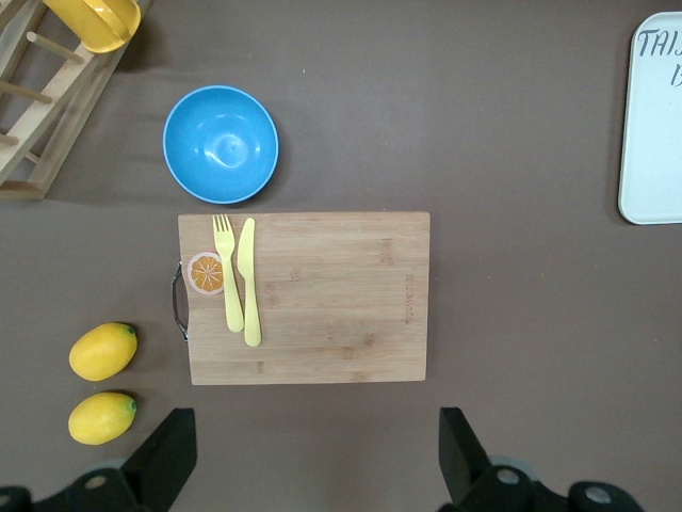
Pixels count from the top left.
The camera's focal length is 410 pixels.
[request] Tell me if the cutting board at (321, 293) would slide into a 200 millimeters opening without touching the sides.
[reply] No
